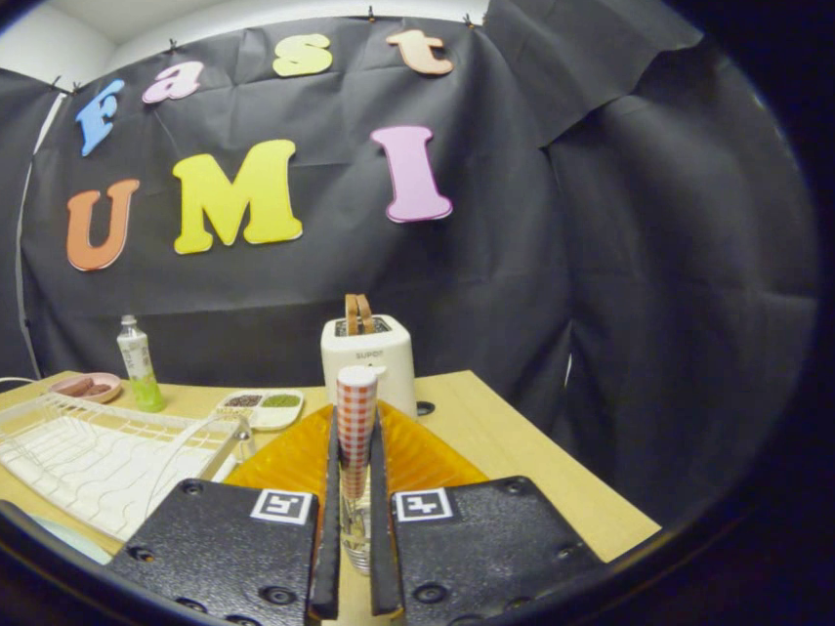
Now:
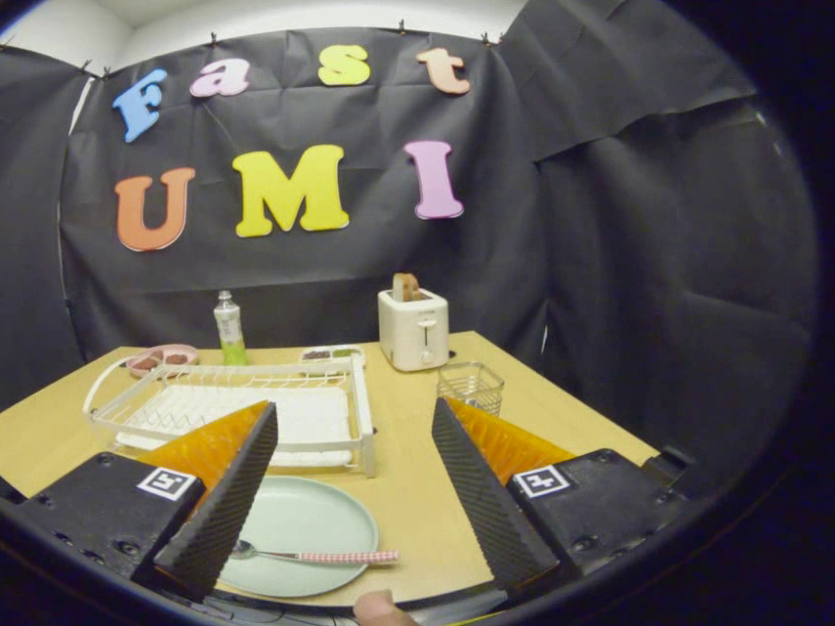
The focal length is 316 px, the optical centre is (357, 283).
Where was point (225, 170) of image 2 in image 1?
[166, 178]
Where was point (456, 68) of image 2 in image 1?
[434, 49]
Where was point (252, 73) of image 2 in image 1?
[205, 74]
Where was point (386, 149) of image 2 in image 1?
[350, 141]
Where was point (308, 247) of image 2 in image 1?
[254, 264]
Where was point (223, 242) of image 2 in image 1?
[162, 260]
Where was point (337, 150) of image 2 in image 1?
[288, 145]
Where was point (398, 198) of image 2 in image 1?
[366, 198]
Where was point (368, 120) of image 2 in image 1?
[329, 110]
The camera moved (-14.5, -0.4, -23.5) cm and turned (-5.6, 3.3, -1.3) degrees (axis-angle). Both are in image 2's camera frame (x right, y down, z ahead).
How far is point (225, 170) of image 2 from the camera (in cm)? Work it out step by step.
In image 1: (166, 178)
Lens distortion: too large to triangulate
Estimated depth: about 88.2 cm
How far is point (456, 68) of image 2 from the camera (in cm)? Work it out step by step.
In image 1: (434, 49)
Lens distortion: too large to triangulate
Estimated depth: about 91.0 cm
